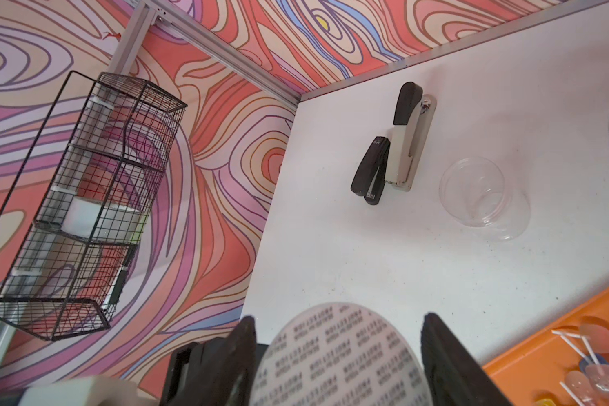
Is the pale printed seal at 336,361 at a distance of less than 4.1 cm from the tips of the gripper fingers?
yep
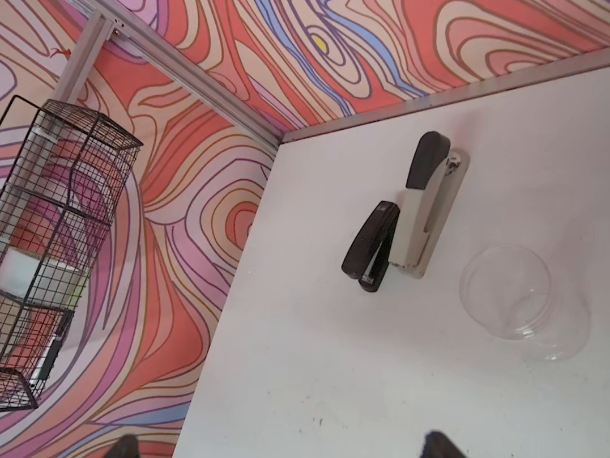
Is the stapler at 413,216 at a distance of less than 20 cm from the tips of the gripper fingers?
nope
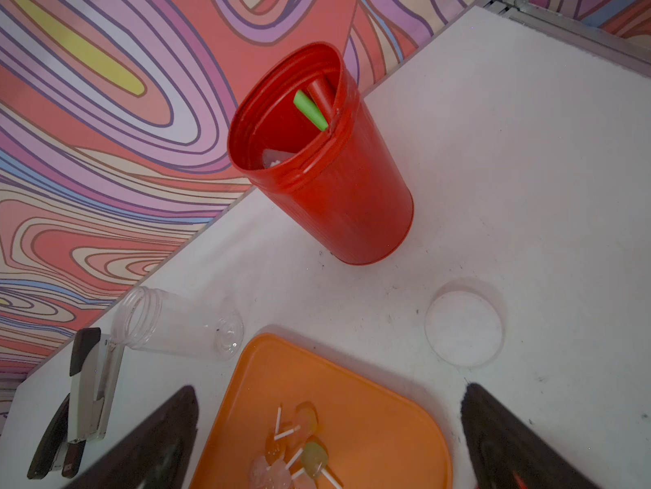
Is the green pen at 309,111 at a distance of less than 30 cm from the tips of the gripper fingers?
yep
